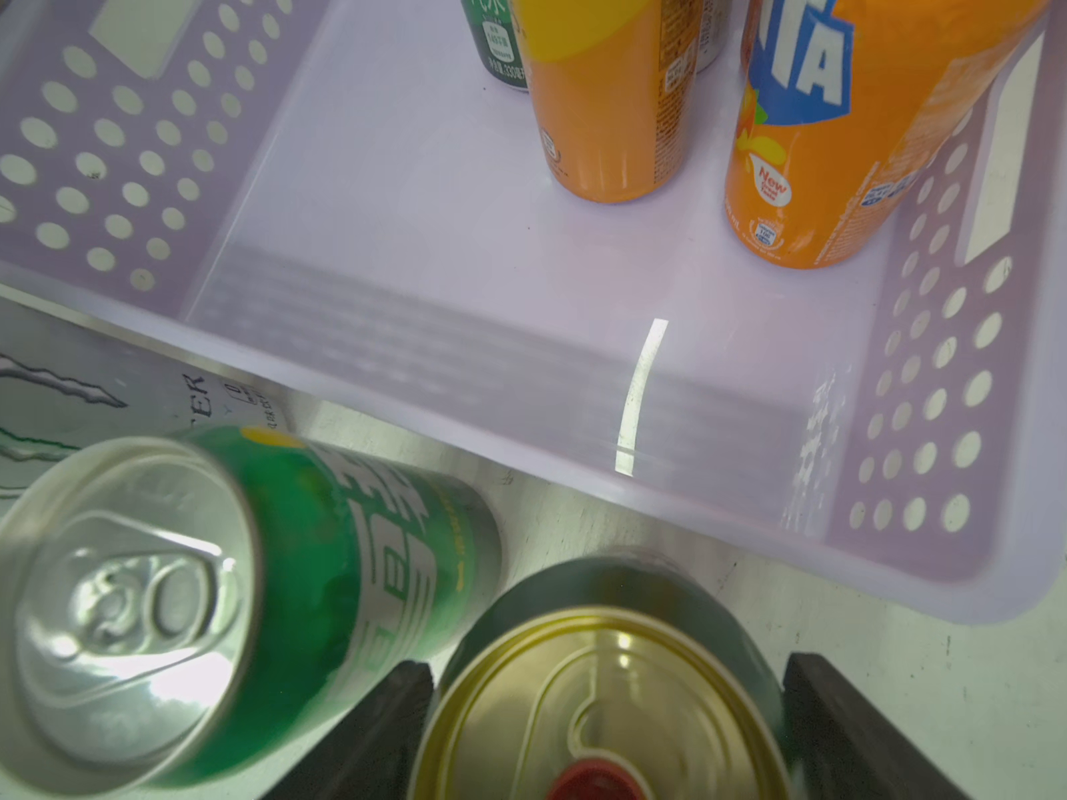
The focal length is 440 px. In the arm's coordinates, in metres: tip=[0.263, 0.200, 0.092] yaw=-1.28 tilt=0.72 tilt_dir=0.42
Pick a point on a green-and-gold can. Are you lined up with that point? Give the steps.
Green-and-gold can: pixel (597, 692)
Spot straight below the gripper: (584, 673)
Error right in the picture: about 0.005 m
Error up in the picture: about 0.006 m (measured parallel to the ground, though from here the point appears below the landing spot)
Picture right, in the arm's axes = (cos(yaw), sin(yaw)) = (cos(-1.28), sin(-1.28)) = (0.287, -0.958)
Picture up, in the arm's axes = (-sin(yaw), cos(yaw)) = (0.958, 0.287)
Move = error right * picture right + error up * picture up = 0.005 * (0.287, -0.958) + 0.006 * (0.958, 0.287) = (0.007, -0.003) m
Target = tip + move = (0.263, 0.200) + (0.007, -0.003) = (0.270, 0.197) m
Length of the move = sqrt(0.007^2 + (-0.003)^2) = 0.008 m
Lined up (within 0.02 m)? 0.008 < 0.02, so yes
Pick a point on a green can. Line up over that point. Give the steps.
Green can: pixel (198, 596)
Spot straight below the gripper: (584, 673)
Error right in the picture: about -0.061 m
Error up in the picture: about 0.016 m
Picture right, in the arm's axes = (cos(yaw), sin(yaw)) = (cos(-1.28), sin(-1.28)) = (0.287, -0.958)
Picture up, in the arm's axes = (-sin(yaw), cos(yaw)) = (0.958, 0.287)
Move = error right * picture right + error up * picture up = -0.061 * (0.287, -0.958) + 0.016 * (0.958, 0.287) = (-0.002, 0.063) m
Target = tip + move = (0.263, 0.200) + (-0.002, 0.063) = (0.261, 0.263) m
Length of the move = sqrt((-0.002)^2 + 0.063^2) = 0.063 m
Lined up before moving (within 0.02 m)? 0.063 >= 0.02, so no
